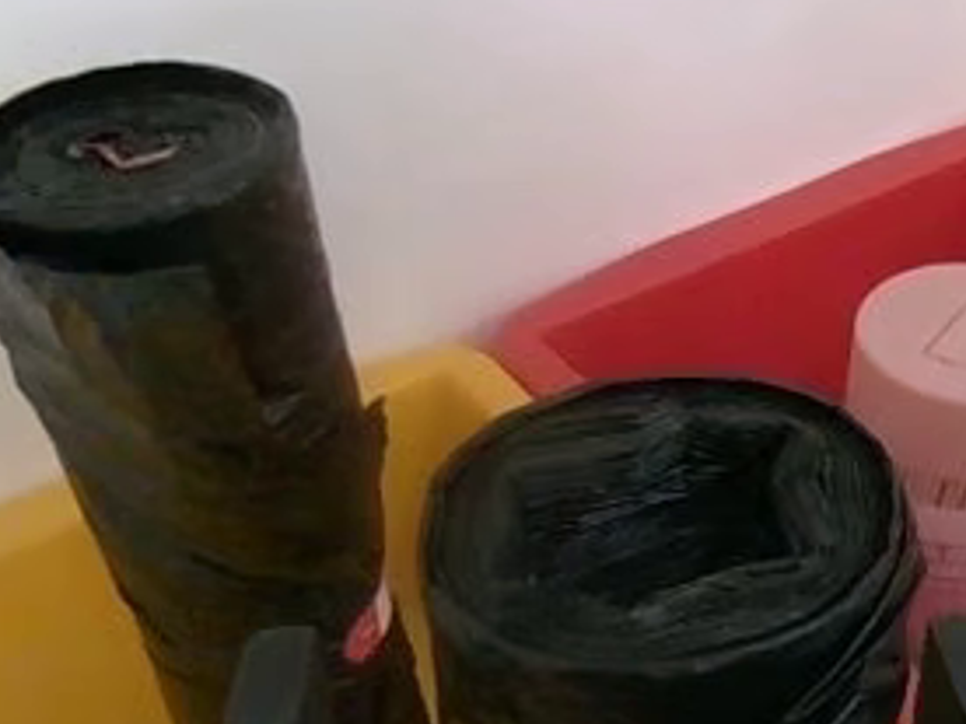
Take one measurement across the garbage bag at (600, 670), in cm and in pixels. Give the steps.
Physical size ~ 4.4 cm
Endpoints: (436, 673), (905, 667)
Size in pixels = sqrt((905 - 436)**2 + (673 - 667)**2) = 469 px
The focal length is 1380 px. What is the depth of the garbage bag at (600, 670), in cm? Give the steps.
Distance from the camera = focal length * physical size / size in pixels = 1380 * 4.4 / 469 = 12.9 cm
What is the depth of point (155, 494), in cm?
19.9
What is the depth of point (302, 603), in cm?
22.1
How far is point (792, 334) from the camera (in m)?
0.361
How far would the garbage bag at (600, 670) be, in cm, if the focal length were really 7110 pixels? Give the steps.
Distance from the camera = focal length * physical size / size in pixels = 7110 * 4.4 / 469 = 66.7 cm
